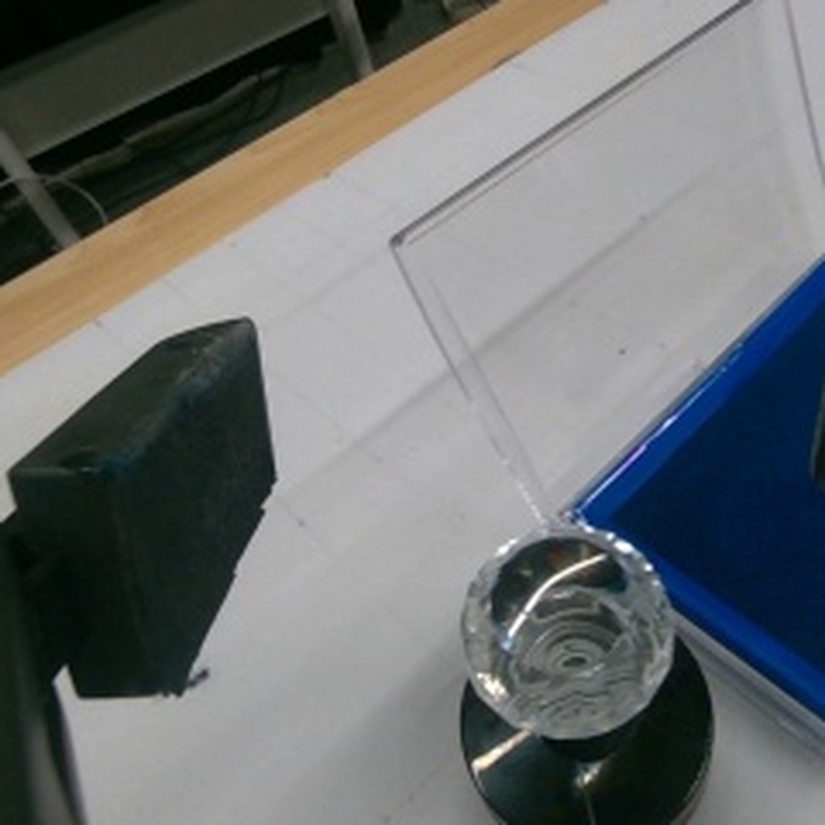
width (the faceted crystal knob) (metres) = 0.033
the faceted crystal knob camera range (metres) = 0.117
